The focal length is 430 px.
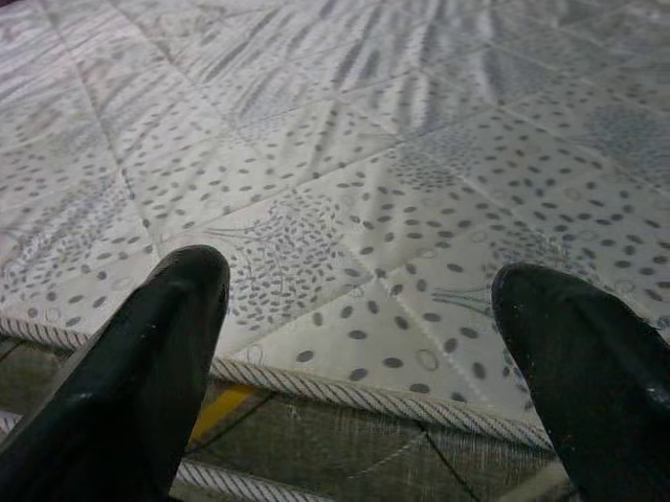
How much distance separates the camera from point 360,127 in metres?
0.359

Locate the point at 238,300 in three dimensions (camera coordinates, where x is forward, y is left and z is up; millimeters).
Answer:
(239, 55, -28)

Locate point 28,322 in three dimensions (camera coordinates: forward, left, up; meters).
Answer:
(0.243, 0.176, -0.041)

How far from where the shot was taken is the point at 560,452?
0.254 feet

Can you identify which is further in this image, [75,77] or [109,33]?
[109,33]

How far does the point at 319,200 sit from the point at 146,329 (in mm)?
236

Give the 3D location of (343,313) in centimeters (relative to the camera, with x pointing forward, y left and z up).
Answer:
(22.8, -0.4, -3.3)

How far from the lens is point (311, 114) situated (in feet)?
1.250

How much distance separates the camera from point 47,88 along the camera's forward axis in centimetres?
48.0

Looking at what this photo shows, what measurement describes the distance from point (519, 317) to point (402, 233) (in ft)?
0.579

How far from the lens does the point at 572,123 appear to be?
0.344 metres

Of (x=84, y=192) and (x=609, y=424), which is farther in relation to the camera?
(x=84, y=192)

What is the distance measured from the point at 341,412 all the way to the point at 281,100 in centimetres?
30.5

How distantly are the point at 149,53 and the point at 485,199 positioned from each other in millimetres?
461

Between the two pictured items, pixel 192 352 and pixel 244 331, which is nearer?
pixel 192 352

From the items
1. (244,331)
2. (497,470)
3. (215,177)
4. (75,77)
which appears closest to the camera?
(497,470)

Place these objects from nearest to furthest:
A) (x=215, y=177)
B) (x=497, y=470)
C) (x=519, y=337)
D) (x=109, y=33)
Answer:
(x=519, y=337)
(x=497, y=470)
(x=215, y=177)
(x=109, y=33)

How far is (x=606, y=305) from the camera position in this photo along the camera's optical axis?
0.238 ft

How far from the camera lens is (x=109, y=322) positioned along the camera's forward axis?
7.0cm

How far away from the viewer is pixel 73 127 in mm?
407

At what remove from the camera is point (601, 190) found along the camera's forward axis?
284 millimetres

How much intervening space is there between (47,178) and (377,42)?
364mm

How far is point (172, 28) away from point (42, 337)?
1.635ft
